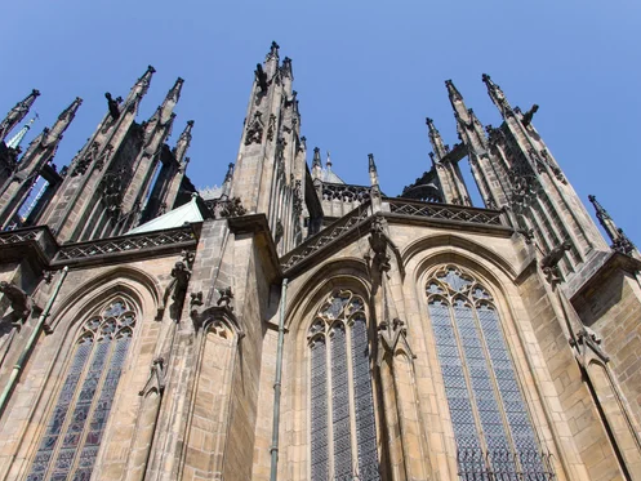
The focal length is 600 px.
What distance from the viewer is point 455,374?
33.1 feet

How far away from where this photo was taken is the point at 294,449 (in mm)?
10104

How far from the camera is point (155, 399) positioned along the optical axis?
351 inches

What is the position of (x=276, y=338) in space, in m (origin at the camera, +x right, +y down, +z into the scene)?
(-0.85, 1.91, 11.80)

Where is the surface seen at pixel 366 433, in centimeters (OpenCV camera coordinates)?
(74, 307, 960)

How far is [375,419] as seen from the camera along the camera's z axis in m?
9.43

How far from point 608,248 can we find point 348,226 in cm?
621

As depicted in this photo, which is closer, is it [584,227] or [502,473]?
[502,473]

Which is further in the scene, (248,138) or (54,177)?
(54,177)

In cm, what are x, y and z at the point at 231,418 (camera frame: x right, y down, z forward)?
(-129, 258, 882)

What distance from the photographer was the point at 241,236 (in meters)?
12.0

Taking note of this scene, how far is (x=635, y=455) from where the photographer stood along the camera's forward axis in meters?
7.99

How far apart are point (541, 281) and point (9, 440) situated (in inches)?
384

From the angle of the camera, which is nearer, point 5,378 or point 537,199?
point 5,378

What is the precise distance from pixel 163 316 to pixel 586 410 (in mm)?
7928

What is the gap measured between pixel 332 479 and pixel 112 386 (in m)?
4.72

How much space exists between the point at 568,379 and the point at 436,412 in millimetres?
2272

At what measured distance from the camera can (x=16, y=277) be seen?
43.3ft

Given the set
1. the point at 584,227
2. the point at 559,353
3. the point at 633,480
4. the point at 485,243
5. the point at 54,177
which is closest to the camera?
the point at 633,480

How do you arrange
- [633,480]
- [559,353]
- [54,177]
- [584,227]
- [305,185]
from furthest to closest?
[54,177] > [305,185] > [584,227] > [559,353] > [633,480]

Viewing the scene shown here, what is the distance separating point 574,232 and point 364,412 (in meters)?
8.31

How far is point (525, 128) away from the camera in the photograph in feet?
65.5

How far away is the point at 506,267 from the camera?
1190 cm
